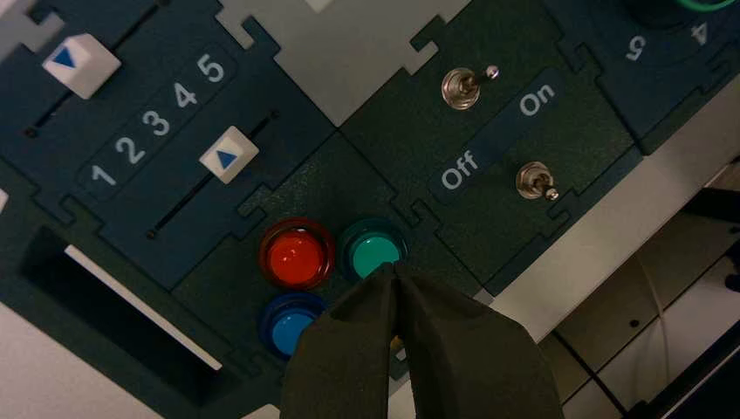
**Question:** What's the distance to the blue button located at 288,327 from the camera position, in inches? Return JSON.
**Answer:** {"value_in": 6.4}

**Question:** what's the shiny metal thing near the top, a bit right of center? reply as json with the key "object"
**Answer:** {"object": "toggle switch"}

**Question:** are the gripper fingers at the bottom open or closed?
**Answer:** the gripper fingers look closed, with their tips together.

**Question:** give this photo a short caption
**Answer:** gripper over a puzzle-piece control panel

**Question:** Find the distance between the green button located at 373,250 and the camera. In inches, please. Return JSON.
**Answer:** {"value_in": 6.3}

